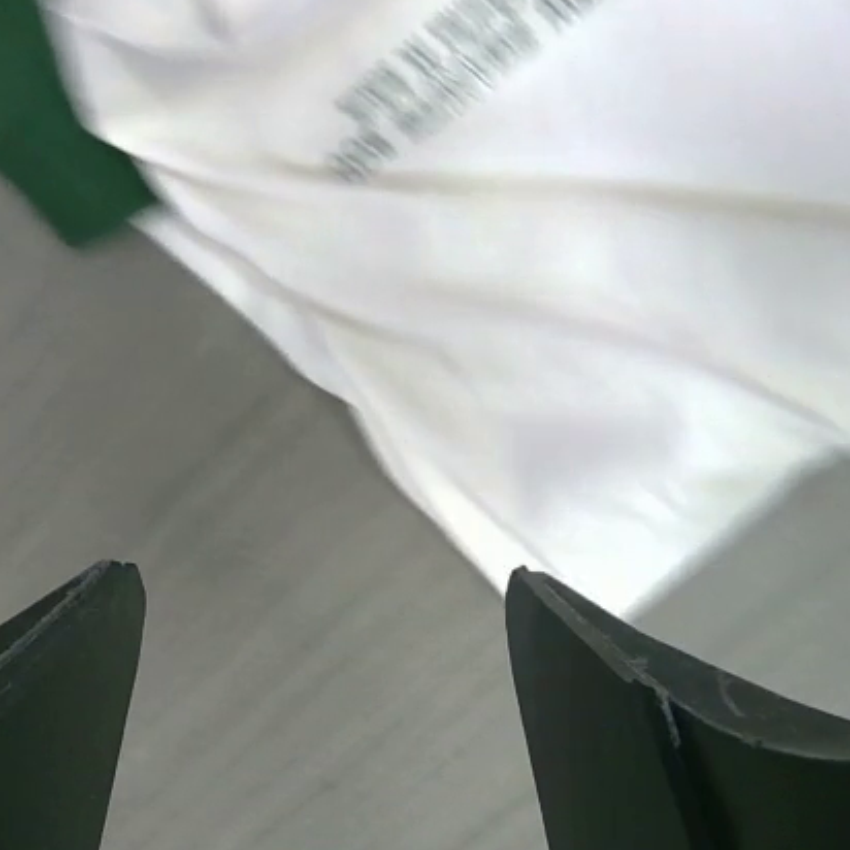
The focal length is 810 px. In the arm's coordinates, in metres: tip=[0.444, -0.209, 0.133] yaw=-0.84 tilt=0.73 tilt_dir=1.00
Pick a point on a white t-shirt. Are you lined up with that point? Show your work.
White t-shirt: pixel (624, 250)
Going straight down, the gripper lands at: (398, 488)
Gap right in the image ~ 0.056 m
Gap up in the image ~ 0.064 m
Image right, in the arm's axes = (cos(yaw), sin(yaw)) = (cos(-0.84), sin(-0.84)) = (0.667, -0.745)
Image up, in the arm's axes = (-sin(yaw), cos(yaw)) = (0.745, 0.667)
Move = gap right * image right + gap up * image up = 0.056 * (0.667, -0.745) + 0.064 * (0.745, 0.667) = (0.085, 0.001) m
Target = tip + move = (0.444, -0.209) + (0.085, 0.001) = (0.529, -0.208) m
Distance to move = sqrt(0.085**2 + 0.001**2) = 0.085 m
Lined up (within 0.02 m)? 0.085 >= 0.02, so no
